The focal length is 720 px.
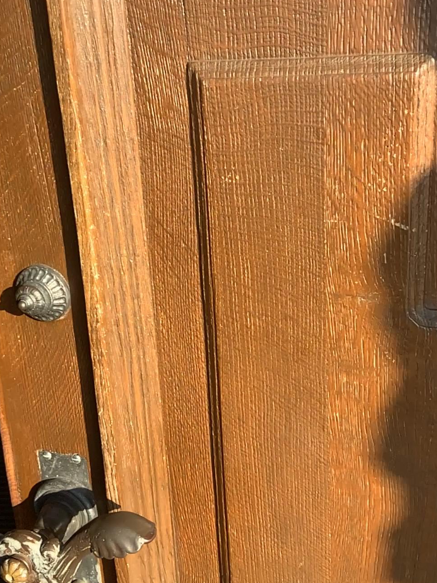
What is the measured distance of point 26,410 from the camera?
80cm

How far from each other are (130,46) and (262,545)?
51 centimetres

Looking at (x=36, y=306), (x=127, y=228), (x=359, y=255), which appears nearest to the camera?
(x=359, y=255)

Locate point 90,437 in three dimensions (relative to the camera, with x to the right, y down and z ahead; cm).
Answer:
(-14, 16, 77)

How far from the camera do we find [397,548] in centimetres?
71

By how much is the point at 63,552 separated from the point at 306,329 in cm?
35

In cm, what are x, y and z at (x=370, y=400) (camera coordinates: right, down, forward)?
(14, 10, 66)

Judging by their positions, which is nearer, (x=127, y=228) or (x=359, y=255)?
(x=359, y=255)

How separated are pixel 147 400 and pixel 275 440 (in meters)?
0.14

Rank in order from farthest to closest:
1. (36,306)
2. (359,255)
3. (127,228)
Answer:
(36,306) → (127,228) → (359,255)

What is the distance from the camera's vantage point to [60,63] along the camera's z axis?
0.62m

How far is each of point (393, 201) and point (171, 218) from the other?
21 centimetres

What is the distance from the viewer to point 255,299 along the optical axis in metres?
0.66

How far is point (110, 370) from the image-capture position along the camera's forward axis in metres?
0.72

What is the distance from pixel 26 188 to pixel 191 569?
0.46 meters

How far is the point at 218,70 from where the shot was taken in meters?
0.60

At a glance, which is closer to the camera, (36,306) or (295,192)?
(295,192)

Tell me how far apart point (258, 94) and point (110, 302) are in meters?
0.25

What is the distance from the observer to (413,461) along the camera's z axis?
67 cm

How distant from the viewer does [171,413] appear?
2.48 ft

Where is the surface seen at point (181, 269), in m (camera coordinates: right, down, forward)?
(-0.04, -0.02, 0.69)

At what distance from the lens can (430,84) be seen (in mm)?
557
